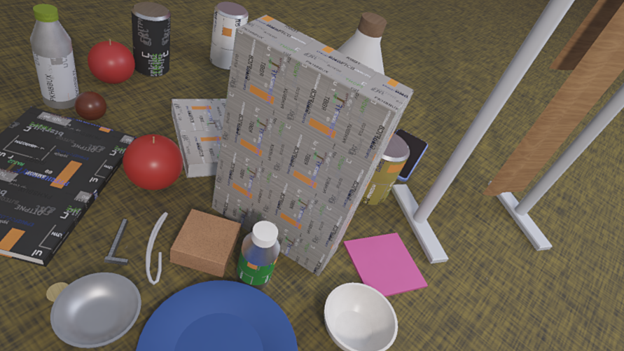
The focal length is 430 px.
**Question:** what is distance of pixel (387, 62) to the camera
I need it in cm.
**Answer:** About 112.1 cm.

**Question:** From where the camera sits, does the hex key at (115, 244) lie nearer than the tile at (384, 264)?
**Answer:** Yes.

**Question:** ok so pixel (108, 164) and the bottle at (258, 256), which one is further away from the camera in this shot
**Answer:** Pixel (108, 164).

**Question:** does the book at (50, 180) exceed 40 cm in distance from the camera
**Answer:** Yes.

